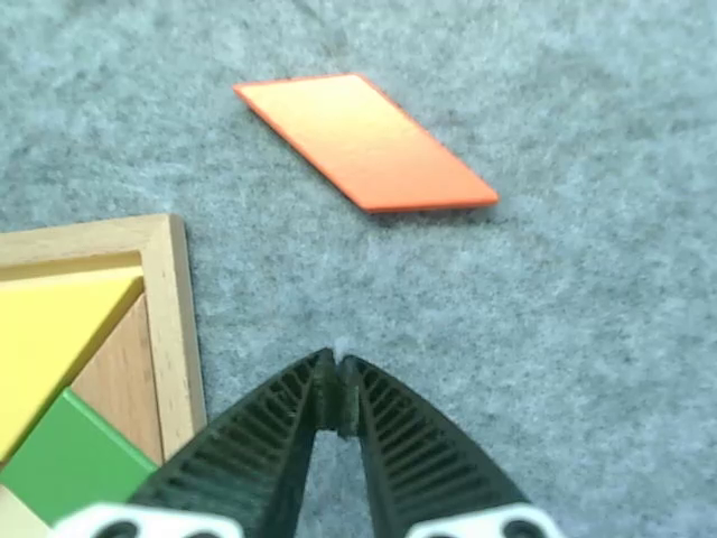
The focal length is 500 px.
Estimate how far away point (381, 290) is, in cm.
14.0
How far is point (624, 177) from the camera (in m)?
0.133
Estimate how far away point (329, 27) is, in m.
0.140
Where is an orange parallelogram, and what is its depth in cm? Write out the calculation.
Position in the image: (364, 139)
Edge pixels: (332, 182), (398, 106)
Apparent span = sqrt((398 - 332)^2 + (182 - 106)^2) = 101 px
Real span ≈ 2.6 cm
Distance = focal length * real span / apparent span = 500 * 2.6 / 101 = 12.9 cm
